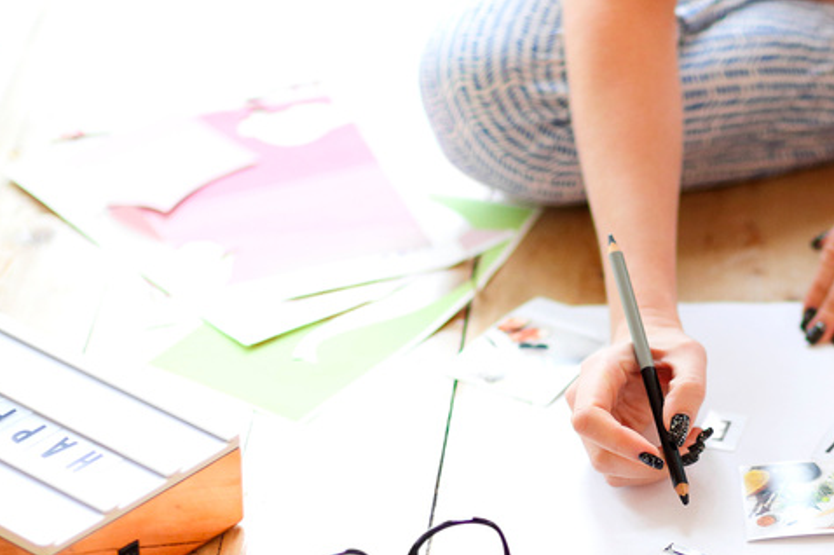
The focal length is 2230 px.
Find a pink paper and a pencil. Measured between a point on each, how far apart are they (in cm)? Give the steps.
Pink paper: pixel (288, 205), depth ≈ 154.4 cm
Pencil: pixel (646, 369), depth ≈ 121.2 cm
Offset in the image plane ≈ 29.1 cm
Depth offset = 154.4 - 121.2 = 33.2 cm
Distance = √(offset in the image plane² + depth offset²) = √(29.1² + 33.2²) = 44.1 cm
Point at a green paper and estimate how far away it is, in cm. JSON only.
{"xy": [323, 358], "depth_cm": 139.8}
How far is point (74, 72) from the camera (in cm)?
173.3
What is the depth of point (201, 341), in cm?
141.8
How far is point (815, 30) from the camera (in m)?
1.52
